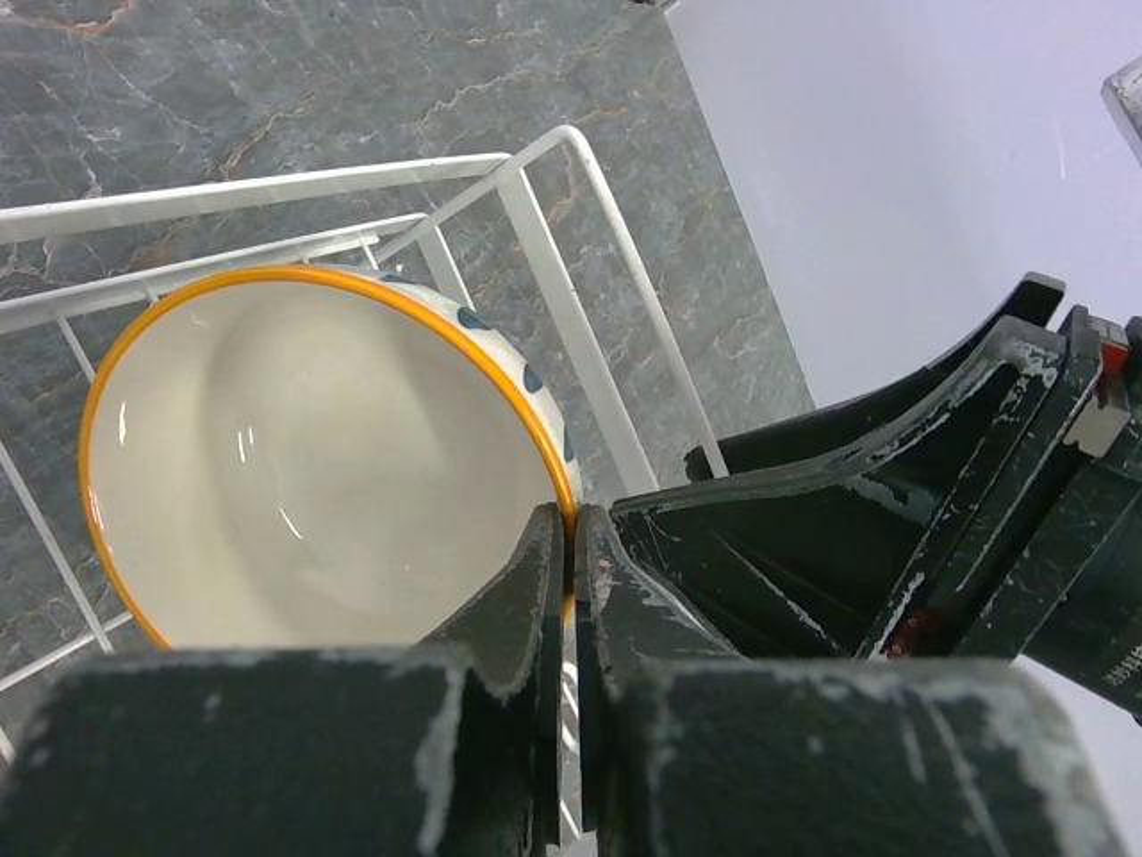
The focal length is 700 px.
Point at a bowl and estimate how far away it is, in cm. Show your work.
Pixel: (323, 454)
Edges: (79, 457), (573, 457)
Apparent size = 573 - 79 = 494 px
Actual size ≈ 11.0 cm
Distance from the camera = focal length * actual size / apparent size = 700 * 11.0 / 494 = 15.6 cm
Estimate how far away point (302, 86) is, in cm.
31.5
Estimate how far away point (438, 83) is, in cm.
37.7
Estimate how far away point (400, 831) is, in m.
0.029
